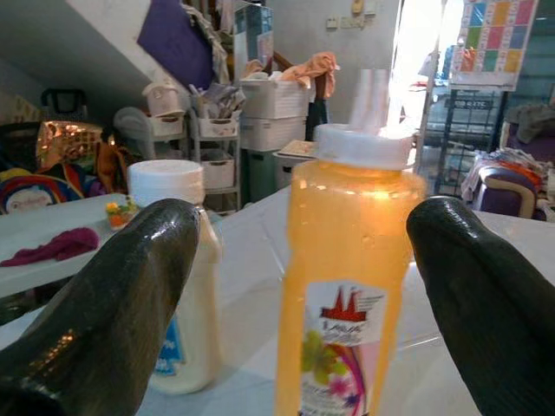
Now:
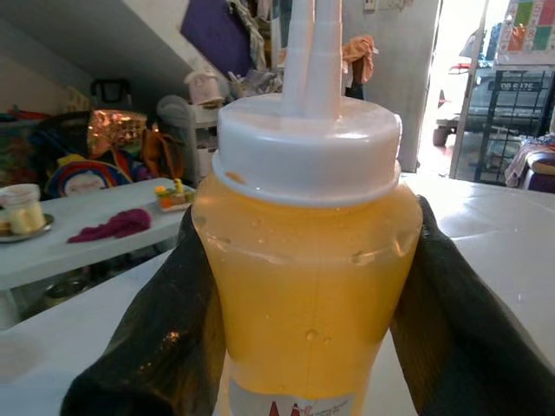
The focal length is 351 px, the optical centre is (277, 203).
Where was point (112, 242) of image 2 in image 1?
[52, 265]
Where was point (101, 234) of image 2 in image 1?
[40, 256]
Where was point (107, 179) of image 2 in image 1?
[55, 195]
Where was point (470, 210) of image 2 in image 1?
hidden
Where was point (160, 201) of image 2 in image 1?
[111, 219]
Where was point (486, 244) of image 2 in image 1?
hidden
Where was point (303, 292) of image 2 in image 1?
out of view
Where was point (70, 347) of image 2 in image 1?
out of view
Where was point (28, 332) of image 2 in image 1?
out of view
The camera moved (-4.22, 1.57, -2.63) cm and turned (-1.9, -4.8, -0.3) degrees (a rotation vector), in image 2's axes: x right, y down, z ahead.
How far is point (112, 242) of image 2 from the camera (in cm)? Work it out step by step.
Same point in image 1: (52, 265)
Lens distortion: small
Without the rotation = (52, 265) rotated by (1.9, 4.8, 0.3) degrees = (92, 249)
Shift in x = 92 − 112 = -20 px
Pixels from centre = 92 − 277 = -185 px
Depth = (focal length × move right − pixels from centre × move ahead) ÷ shift = (351 × (-4.22) − (-185) × (-2.63)) ÷ (-20) = (-1481.22 − 486.55) ÷ (-20) = -1967.77 ÷ (-20) = 98.4 cm
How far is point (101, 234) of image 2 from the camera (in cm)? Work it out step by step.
Same point in image 1: (40, 256)
Lens distortion: small
Without the rotation = (40, 256) rotated by (1.9, 4.8, 0.3) degrees = (81, 241)
Shift in x = 81 − 101 = -20 px
Pixels from centre = 81 − 277 = -196 px
Depth = (focal length × move right − pixels from centre × move ahead) ÷ shift = (351 × (-4.22) − (-196) × (-2.63)) ÷ (-20) = (-1481.22 − 515.48) ÷ (-20) = -1996.7 ÷ (-20) = 99.8 cm
